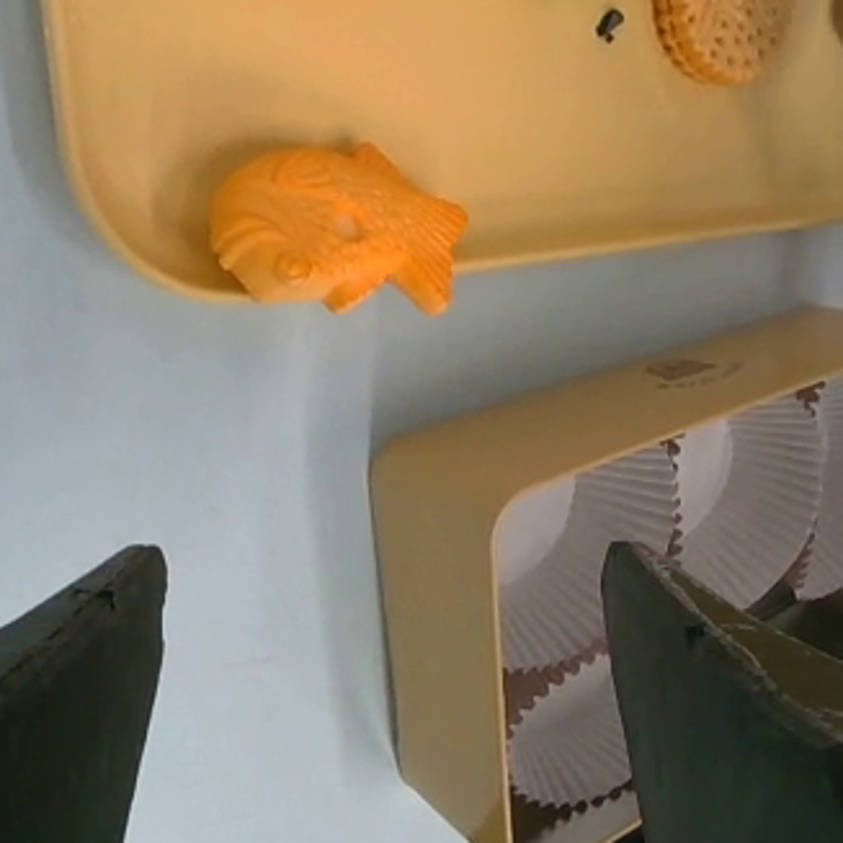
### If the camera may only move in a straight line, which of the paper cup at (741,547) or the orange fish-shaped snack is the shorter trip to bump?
the orange fish-shaped snack

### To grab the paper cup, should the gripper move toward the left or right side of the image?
right

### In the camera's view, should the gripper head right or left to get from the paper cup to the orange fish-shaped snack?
left

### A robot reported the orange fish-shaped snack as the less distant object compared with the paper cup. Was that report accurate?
yes

